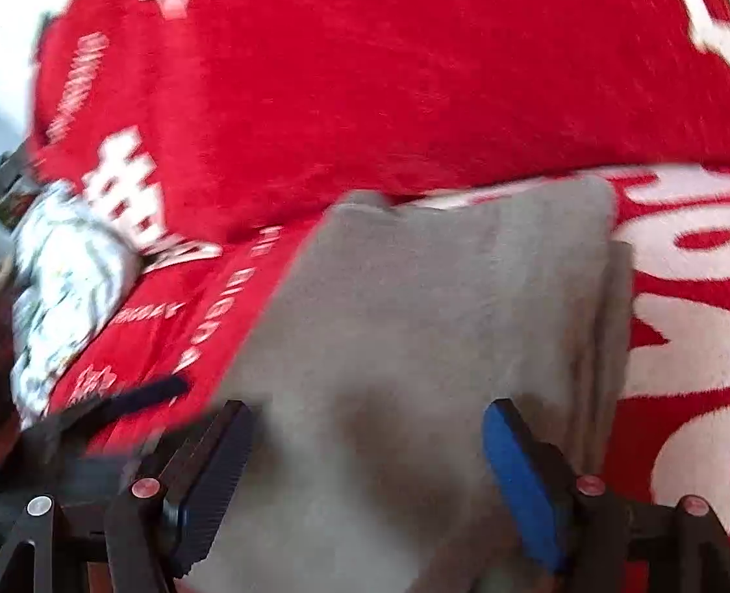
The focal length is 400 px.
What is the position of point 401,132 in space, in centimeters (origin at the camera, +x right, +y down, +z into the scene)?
(2.7, -12.0, 27.4)

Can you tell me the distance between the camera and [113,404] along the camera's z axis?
0.654 ft

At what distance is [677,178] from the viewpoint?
213mm

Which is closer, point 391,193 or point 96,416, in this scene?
point 96,416

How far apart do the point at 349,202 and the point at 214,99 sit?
0.608 feet

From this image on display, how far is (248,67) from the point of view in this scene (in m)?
0.297

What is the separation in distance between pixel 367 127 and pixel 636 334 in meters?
0.231

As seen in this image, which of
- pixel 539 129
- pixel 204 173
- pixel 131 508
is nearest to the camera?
pixel 131 508

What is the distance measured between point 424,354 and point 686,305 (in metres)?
0.142

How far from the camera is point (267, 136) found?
335 millimetres

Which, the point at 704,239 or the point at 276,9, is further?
the point at 276,9

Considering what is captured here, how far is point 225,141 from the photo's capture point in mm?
364

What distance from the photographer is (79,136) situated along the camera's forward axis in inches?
24.00

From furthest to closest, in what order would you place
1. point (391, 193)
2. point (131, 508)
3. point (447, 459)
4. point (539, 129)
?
point (391, 193) > point (539, 129) > point (447, 459) > point (131, 508)

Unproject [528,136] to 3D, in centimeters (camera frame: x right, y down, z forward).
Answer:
(10.9, -10.8, 23.6)

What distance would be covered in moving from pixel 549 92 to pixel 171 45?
395mm

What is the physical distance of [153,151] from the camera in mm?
508

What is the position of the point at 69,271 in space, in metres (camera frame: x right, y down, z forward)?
(-0.615, -0.056, 0.664)

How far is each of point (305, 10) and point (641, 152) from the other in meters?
0.261

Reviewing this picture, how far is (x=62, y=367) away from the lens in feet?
2.167

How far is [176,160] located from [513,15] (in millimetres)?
417

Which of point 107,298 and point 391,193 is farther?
point 107,298

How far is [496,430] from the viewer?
10.5 centimetres
